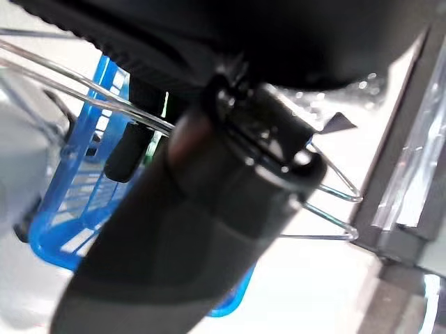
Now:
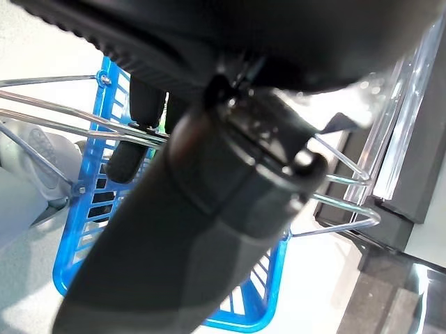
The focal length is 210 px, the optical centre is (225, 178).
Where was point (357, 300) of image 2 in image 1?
[375, 303]
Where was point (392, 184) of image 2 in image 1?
[418, 212]
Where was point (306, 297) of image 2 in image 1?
[335, 302]
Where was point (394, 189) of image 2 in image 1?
[419, 217]
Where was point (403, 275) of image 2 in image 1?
[416, 283]
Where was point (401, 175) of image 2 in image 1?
[426, 205]
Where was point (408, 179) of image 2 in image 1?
[428, 209]
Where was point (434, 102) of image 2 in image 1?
out of view
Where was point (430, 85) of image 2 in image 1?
out of view
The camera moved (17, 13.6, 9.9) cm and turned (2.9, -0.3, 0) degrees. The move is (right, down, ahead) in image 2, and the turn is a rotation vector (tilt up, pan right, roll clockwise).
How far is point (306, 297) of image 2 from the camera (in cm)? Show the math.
In image 1: (335, 302)
Lens distortion: small
With the camera's turn undone = (335, 302) rotated by (-2.9, 0.3, 0) degrees = (340, 317)
Disparity in x = 340 − 306 = 34 px
Pixels from centre = 340 − 225 = 115 px
Depth = (focal length × move right − pixels from centre × move ahead) / disparity = (210 × 17 − 115 × 9.9) / 34 = (3570 − 1138.5) / 34 = 2431.5 / 34 = 71.5 cm
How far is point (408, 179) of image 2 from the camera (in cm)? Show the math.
In image 1: (428, 209)
Lens distortion: small
With the camera's turn undone = (428, 209) rotated by (-2.9, 0.3, 0) degrees = (432, 220)
Disparity in y = 220 − 179 = 41 px
Pixels from centre = 220 − 178 = 42 px
Depth = (focal length × move down − pixels from centre × move ahead) / disparity = (210 × 13.6 − 42 × 9.9) / 41 = (2856 − 415.8) / 41 = 2440.2 / 41 = 59.5 cm
